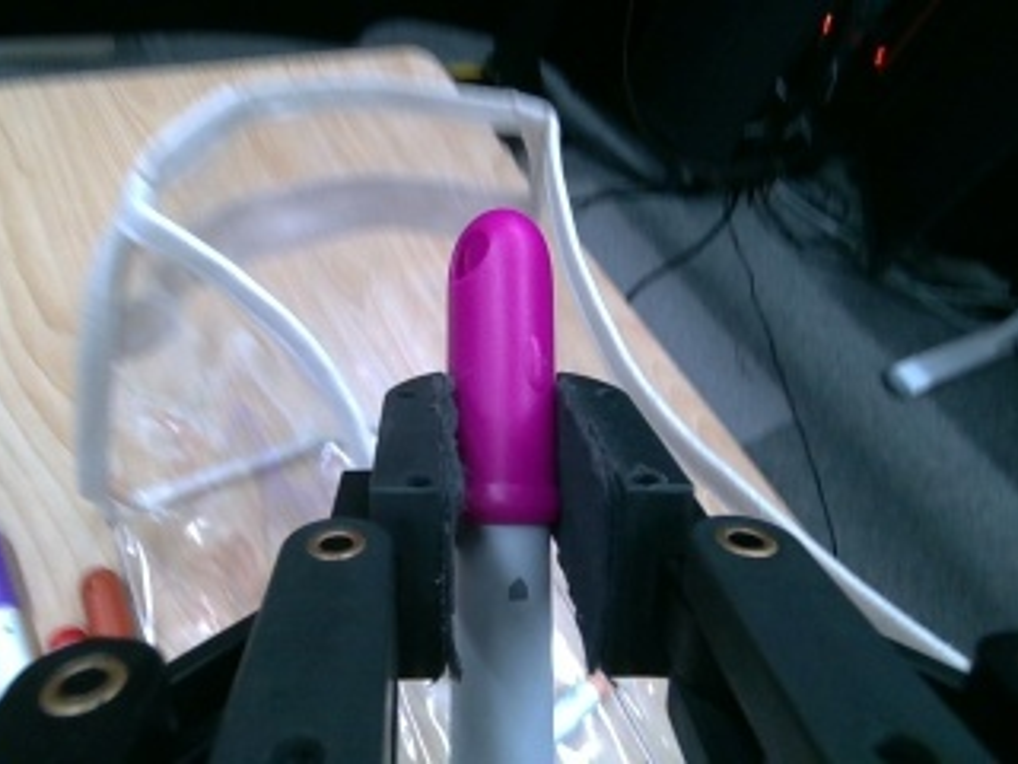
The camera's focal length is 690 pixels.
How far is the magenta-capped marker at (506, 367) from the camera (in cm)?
10.9
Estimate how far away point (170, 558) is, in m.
0.321
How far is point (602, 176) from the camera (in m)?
1.692
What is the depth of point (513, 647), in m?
0.090
